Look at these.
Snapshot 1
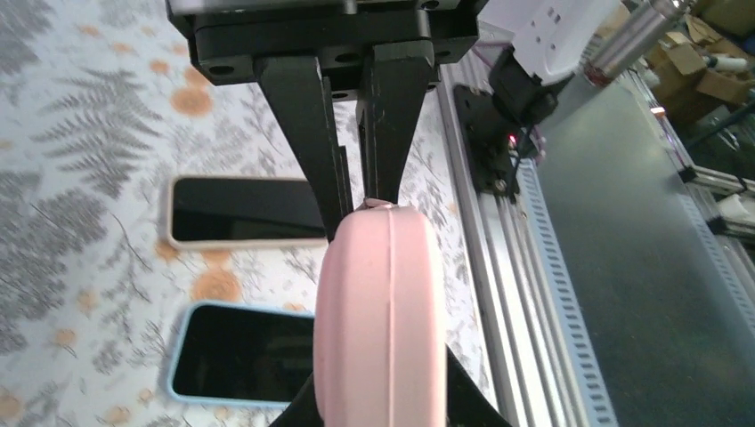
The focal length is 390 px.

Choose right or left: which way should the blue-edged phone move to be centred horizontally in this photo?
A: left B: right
B
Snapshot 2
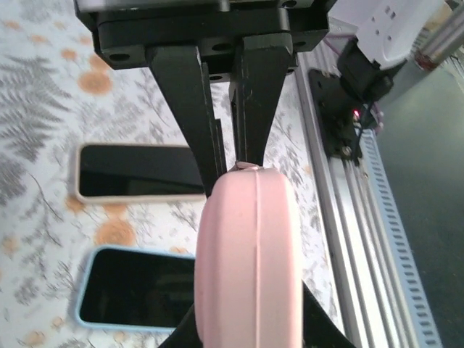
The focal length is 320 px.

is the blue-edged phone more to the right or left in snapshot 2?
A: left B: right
A
